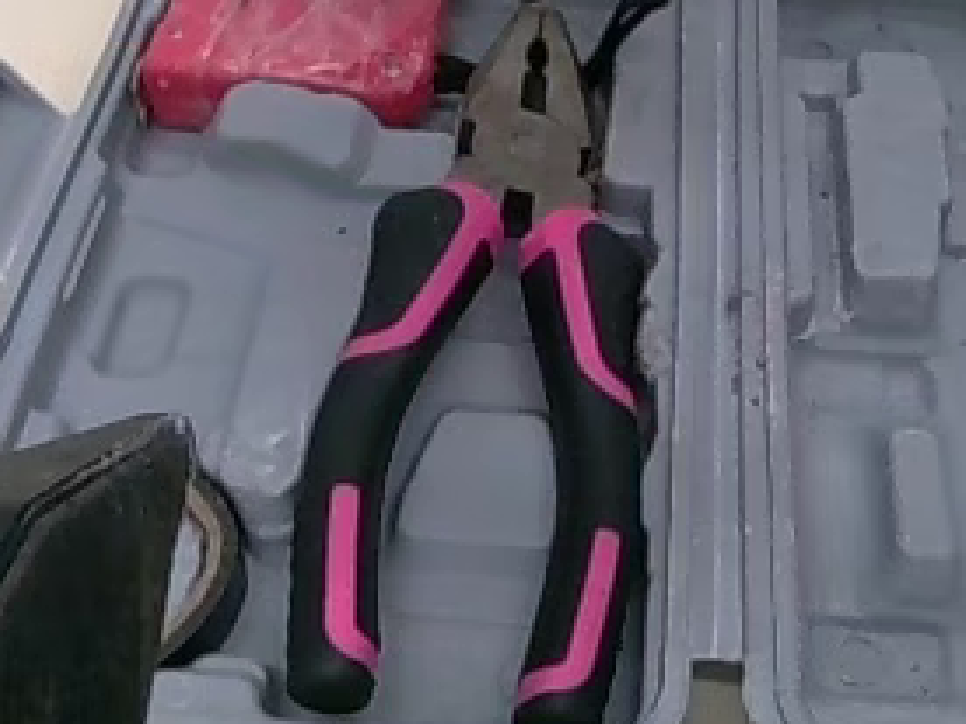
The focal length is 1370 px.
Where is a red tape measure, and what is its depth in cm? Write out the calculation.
Location: (295, 12)
Opposite edges: (162, 17), (446, 17)
Size in pixels = 446 − 162 = 284 px
True size ≈ 5.9 cm
Depth = focal length × true size / size in pixels = 1370 × 5.9 / 284 = 28.5 cm
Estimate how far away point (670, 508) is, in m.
0.220
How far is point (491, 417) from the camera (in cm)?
23.7
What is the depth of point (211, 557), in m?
0.215
